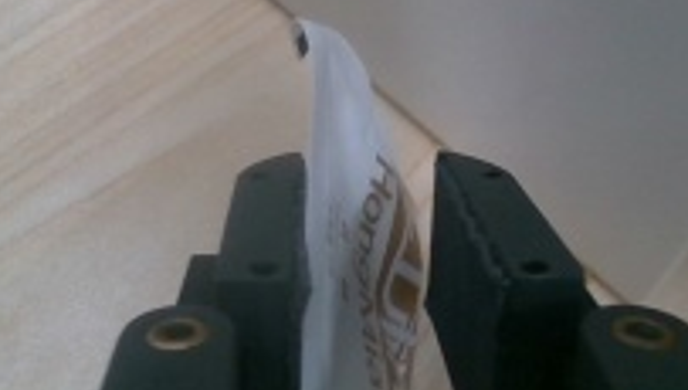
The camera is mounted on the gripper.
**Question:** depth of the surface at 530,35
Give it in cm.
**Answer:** 10.8 cm

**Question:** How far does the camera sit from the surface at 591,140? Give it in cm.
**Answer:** 11.4 cm

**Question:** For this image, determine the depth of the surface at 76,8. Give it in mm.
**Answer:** 136 mm

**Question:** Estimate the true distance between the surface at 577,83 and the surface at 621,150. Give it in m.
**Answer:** 0.012 m

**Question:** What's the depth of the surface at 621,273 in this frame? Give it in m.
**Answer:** 0.129 m

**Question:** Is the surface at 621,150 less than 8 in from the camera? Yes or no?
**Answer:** Yes

